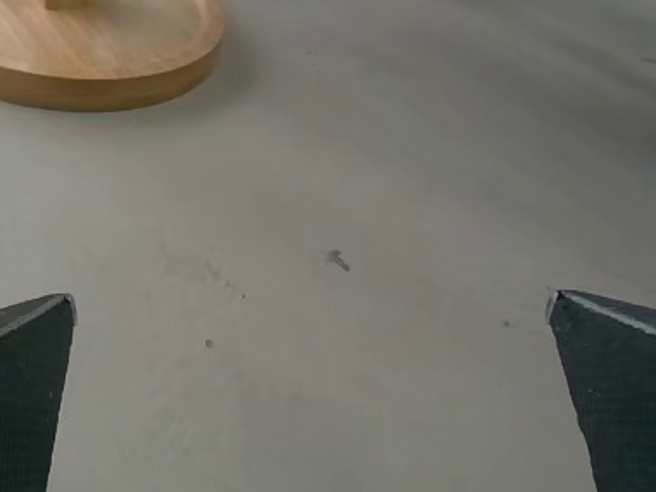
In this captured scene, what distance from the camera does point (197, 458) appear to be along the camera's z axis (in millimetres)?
138

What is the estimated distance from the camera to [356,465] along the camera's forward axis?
15.0 centimetres

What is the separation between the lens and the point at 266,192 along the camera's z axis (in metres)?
0.211

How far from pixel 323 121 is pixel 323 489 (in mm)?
144

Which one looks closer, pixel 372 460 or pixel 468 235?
pixel 372 460

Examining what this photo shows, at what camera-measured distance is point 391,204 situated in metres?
0.225

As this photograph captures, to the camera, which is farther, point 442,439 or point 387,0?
point 387,0

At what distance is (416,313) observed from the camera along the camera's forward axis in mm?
192

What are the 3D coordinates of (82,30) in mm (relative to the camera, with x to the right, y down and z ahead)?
(-84, -74, 227)

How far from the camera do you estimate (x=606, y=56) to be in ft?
1.246

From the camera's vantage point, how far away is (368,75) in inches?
11.28

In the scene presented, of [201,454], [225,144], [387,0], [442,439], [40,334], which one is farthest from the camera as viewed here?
[387,0]

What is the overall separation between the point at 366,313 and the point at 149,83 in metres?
0.106

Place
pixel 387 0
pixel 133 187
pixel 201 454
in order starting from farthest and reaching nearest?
pixel 387 0 > pixel 133 187 > pixel 201 454

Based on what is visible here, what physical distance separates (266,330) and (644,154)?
21.3cm

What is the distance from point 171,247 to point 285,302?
0.111ft

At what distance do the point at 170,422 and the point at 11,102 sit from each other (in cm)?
12.3

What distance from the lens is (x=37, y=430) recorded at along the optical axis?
0.081m

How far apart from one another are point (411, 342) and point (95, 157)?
10.6 centimetres

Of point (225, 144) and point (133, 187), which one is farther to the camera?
point (225, 144)

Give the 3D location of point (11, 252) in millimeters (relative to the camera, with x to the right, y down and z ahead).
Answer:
(-78, 2, 160)

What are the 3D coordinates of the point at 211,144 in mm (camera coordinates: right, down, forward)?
(-38, -33, 221)

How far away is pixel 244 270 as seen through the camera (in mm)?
183
